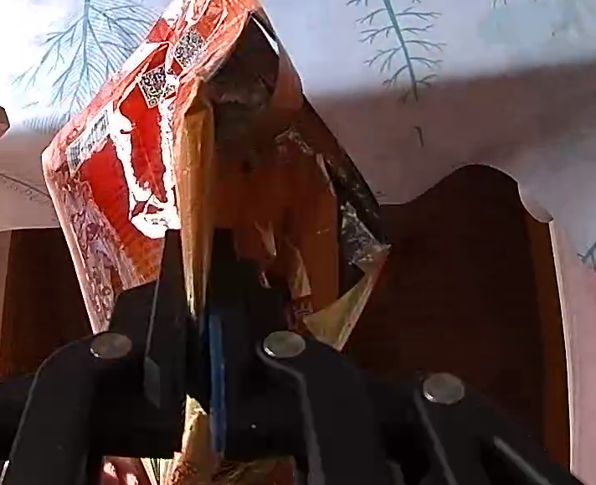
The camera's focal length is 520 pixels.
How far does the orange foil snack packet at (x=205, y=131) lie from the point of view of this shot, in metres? ~0.100 m
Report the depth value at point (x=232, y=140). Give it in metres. ~0.114 m
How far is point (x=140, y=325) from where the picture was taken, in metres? ~0.090 m
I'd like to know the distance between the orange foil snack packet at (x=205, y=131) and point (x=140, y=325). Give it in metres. ~0.040 m
